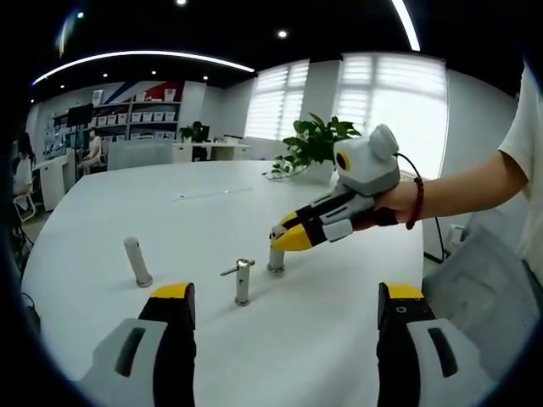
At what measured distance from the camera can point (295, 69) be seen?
2.806 m

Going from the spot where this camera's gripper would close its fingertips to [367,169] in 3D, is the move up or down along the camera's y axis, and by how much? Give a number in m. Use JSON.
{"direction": "up", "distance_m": 0.100}

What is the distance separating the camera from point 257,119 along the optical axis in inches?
146.96

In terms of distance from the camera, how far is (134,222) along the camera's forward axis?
0.931ft

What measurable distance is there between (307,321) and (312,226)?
0.373 ft

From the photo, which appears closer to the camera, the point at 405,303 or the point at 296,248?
the point at 405,303

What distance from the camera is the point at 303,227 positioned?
208mm

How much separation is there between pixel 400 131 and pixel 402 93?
565 mm

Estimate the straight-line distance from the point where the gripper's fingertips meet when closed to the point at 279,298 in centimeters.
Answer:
10.8

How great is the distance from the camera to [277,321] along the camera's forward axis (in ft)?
0.562

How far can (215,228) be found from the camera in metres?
0.339

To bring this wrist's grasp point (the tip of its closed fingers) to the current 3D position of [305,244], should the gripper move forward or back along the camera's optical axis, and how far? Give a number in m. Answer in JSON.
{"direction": "forward", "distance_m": 0.093}

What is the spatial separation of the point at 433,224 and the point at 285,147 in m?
2.762

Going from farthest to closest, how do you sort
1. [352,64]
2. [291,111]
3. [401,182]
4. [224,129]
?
[224,129], [291,111], [352,64], [401,182]

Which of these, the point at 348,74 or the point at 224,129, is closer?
the point at 348,74

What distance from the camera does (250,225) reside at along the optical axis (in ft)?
1.229

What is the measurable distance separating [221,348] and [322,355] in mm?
102

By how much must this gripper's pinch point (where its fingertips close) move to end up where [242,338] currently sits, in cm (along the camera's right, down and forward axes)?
(-4.6, 7.5, 2.7)

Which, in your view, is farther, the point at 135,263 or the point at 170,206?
the point at 170,206

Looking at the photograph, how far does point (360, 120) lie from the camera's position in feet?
7.192

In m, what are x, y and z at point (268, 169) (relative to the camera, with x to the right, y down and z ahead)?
(-0.092, -0.229, 1.073)

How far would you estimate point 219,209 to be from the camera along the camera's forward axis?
42.1 cm

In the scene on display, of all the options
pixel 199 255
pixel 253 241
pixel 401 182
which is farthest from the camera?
pixel 253 241

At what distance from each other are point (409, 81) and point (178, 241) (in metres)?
2.863

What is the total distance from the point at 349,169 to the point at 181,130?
3489 mm

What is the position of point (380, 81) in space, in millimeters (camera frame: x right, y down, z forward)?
(1375, -1779, 1814)

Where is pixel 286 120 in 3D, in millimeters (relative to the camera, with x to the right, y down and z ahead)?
(49, -1651, 3169)
